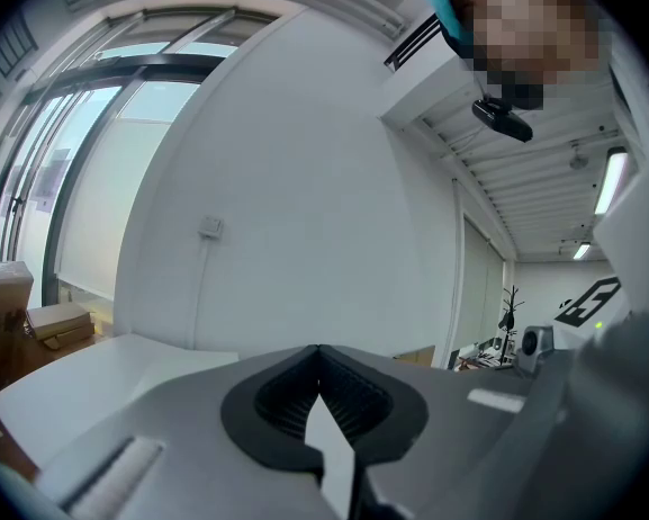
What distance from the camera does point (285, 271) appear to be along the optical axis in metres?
0.724

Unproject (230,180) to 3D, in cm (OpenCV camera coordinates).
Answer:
(-41.0, -34.9, 64.3)

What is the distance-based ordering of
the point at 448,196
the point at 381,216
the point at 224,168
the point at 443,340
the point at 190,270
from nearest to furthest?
the point at 190,270 < the point at 224,168 < the point at 381,216 < the point at 443,340 < the point at 448,196

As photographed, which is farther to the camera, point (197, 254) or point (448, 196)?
point (448, 196)

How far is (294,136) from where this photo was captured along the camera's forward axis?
0.773 meters

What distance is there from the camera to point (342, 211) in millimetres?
862

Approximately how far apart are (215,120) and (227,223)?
0.552 metres

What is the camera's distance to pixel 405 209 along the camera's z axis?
3.565 ft

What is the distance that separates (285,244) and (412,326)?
1.002 meters

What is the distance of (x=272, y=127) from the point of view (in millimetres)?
727

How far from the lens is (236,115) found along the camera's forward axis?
65.0cm

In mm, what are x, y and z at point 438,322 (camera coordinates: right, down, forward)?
(957, 521, 1225)

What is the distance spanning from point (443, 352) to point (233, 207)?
1969 millimetres

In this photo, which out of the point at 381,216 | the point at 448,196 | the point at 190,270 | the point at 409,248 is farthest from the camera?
the point at 448,196

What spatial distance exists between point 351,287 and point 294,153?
29.30 inches

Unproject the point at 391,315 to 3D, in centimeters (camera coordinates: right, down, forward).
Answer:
(41.5, 34.1, 97.3)

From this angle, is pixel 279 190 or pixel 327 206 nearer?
pixel 279 190

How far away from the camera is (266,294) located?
68.4 cm

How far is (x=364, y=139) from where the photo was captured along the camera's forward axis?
0.980 meters

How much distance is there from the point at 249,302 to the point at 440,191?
70.54 inches

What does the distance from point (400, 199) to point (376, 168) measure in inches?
10.70

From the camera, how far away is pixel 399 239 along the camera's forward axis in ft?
3.406

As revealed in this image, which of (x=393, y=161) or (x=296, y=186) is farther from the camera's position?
(x=393, y=161)
